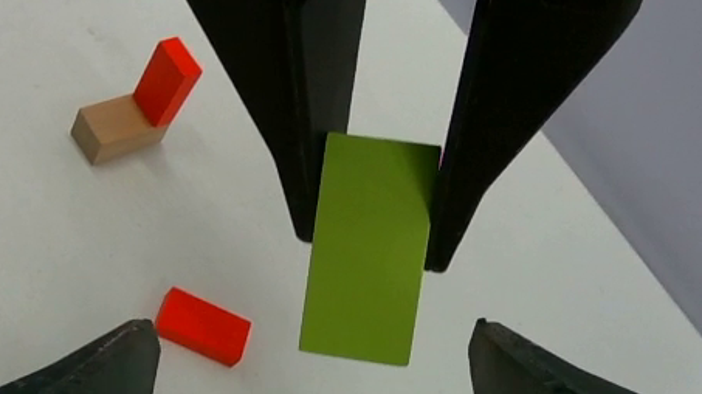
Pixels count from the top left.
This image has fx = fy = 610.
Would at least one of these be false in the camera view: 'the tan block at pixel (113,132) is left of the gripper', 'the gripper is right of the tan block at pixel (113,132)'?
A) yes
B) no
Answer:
B
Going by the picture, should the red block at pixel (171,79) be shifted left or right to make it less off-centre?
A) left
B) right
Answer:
B
